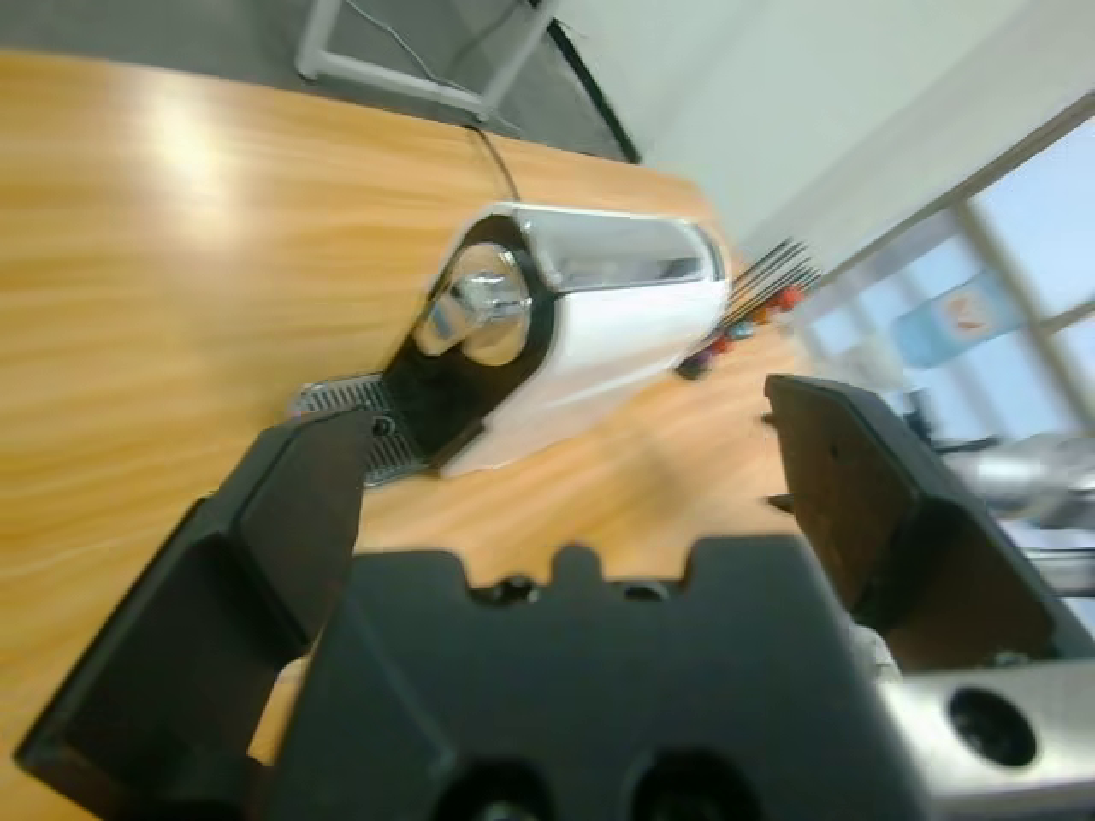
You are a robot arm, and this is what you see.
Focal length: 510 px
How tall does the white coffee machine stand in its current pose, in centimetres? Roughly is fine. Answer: roughly 22 cm
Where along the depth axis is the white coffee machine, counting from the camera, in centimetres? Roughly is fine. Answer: roughly 26 cm
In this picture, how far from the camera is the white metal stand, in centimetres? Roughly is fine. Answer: roughly 151 cm
